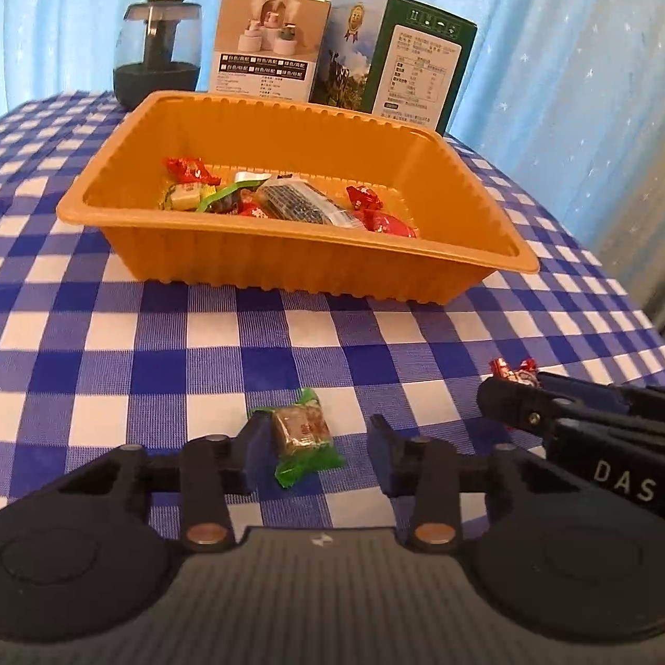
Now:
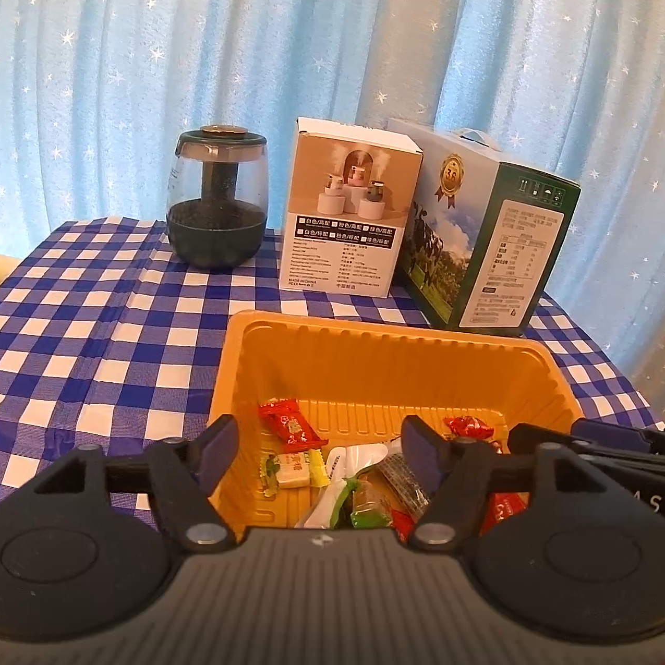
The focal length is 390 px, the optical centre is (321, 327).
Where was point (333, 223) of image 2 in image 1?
[252, 59]
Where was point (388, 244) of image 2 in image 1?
[301, 76]
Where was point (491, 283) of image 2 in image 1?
[393, 99]
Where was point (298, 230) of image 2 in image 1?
[222, 66]
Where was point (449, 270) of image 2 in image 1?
[354, 89]
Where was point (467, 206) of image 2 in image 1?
[365, 35]
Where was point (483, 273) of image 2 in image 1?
[383, 88]
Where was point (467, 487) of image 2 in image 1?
on the gripper
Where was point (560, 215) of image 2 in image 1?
[457, 47]
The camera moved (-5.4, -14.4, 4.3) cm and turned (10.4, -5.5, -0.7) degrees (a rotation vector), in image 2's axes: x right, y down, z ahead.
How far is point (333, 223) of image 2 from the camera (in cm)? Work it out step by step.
Same point in image 1: (252, 59)
Lens distortion: too large to triangulate
Depth by eye ≈ 40.9 cm
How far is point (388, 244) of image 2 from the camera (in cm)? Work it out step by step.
Same point in image 1: (301, 76)
Lens distortion: too large to triangulate
Depth by eye ≈ 42.8 cm
